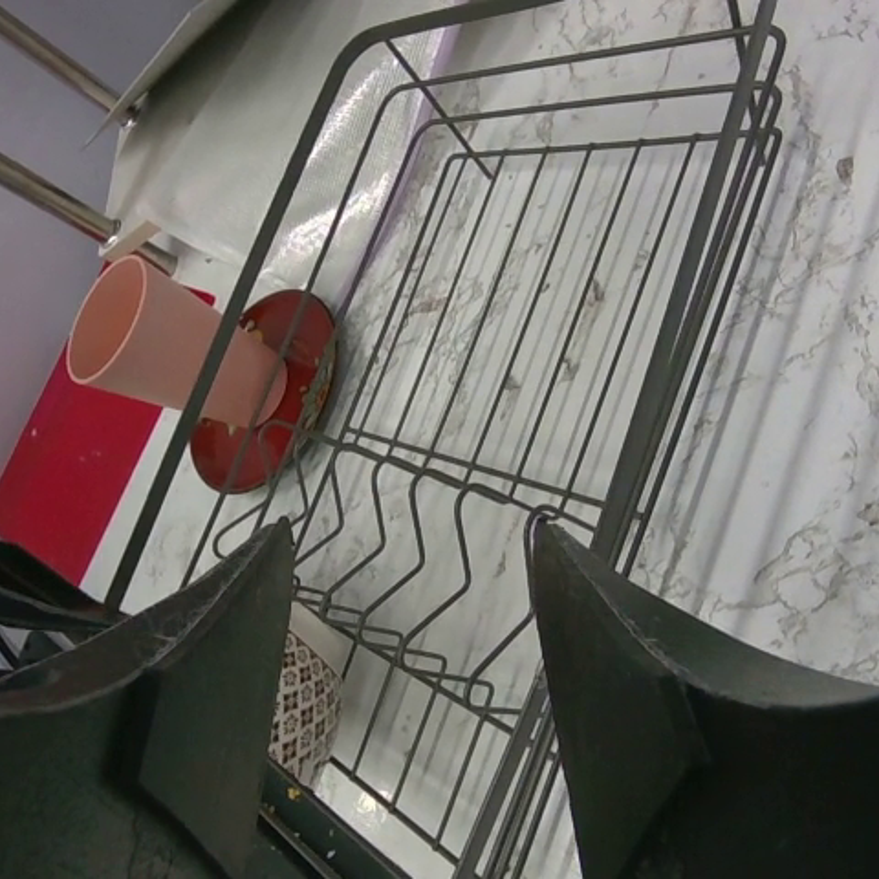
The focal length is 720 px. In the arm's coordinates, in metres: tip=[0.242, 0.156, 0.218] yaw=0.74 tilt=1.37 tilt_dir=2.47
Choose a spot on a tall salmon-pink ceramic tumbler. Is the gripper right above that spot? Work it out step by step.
Tall salmon-pink ceramic tumbler: pixel (141, 334)
Spot straight below the gripper: (714, 661)
Error right in the image ≈ -0.254 m
Error up in the image ≈ 0.194 m
Image right, in the arm's axes = (cos(yaw), sin(yaw)) = (cos(0.74), sin(0.74)) = (0.738, 0.674)
Image up, in the arm's axes = (-sin(yaw), cos(yaw)) = (-0.674, 0.738)
Move = error right × image right + error up × image up = -0.254 × (0.738, 0.674) + 0.194 × (-0.674, 0.738) = (-0.318, -0.028) m
Goal = tip + move = (0.242, 0.156) + (-0.318, -0.028) = (-0.076, 0.128) m
Distance to move = √((-0.318)² + (-0.028)²) = 0.319 m
Lined up (within 0.02 m)? 0.319 ≥ 0.02, so no
